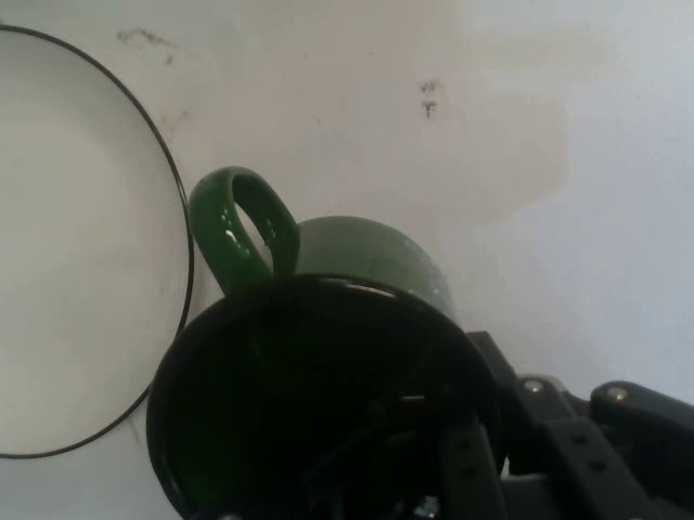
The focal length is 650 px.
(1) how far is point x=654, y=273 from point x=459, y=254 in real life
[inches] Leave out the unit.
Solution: 2.9
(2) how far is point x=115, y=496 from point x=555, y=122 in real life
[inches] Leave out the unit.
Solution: 10.2
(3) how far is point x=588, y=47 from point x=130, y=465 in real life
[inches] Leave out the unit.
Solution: 10.6
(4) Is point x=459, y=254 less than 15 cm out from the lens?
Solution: no
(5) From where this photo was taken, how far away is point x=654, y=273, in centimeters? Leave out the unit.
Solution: 25.2
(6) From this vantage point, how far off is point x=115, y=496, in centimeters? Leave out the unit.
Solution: 31.5
